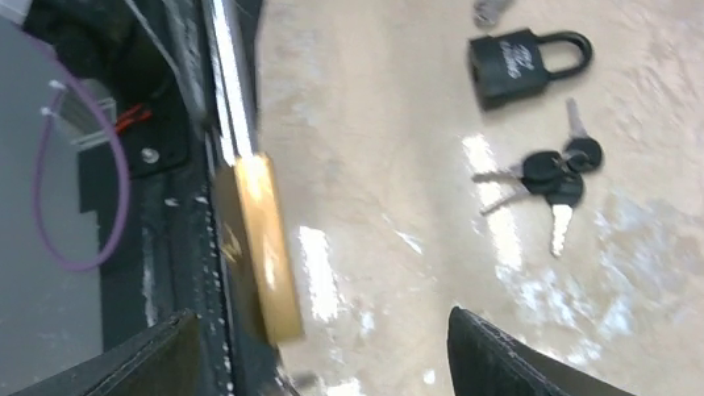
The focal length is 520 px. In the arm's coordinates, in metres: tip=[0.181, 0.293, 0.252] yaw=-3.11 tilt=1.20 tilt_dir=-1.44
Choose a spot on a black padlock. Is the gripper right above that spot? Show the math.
Black padlock: at (509, 71)
Going straight down, the gripper lands at: (321, 320)
Gap right in the image: about 0.091 m
Gap up in the image: about 0.222 m
Image right, in the arm's axes = (cos(yaw), sin(yaw)) = (cos(-3.11), sin(-3.11)) = (-1.000, -0.032)
Image up, in the arm's axes = (-sin(yaw), cos(yaw)) = (0.032, -1.000)
Move = gap right * image right + gap up * image up = 0.091 * (-1.000, -0.032) + 0.222 * (0.032, -1.000) = (-0.084, -0.225) m
New position = tip + move = (0.181, 0.293) + (-0.084, -0.225) = (0.097, 0.068) m
Distance to move = sqrt((-0.084)^2 + (-0.225)^2) = 0.240 m
Lined up (within 0.02 m)? 0.240 >= 0.02, so no
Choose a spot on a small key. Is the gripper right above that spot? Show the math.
Small key: at (566, 198)
Going straight down, the gripper lands at: (321, 320)
Gap right in the image: about 0.121 m
Gap up in the image: about 0.126 m
Image right, in the arm's axes = (cos(yaw), sin(yaw)) = (cos(-3.11), sin(-3.11)) = (-1.000, -0.032)
Image up, in the arm's axes = (-sin(yaw), cos(yaw)) = (0.032, -1.000)
Move = gap right * image right + gap up * image up = 0.121 * (-1.000, -0.032) + 0.126 * (0.032, -1.000) = (-0.117, -0.130) m
New position = tip + move = (0.181, 0.293) + (-0.117, -0.130) = (0.064, 0.163) m
Distance to move = sqrt((-0.117)^2 + (-0.130)^2) = 0.175 m
Lined up (within 0.02 m)? 0.175 >= 0.02, so no
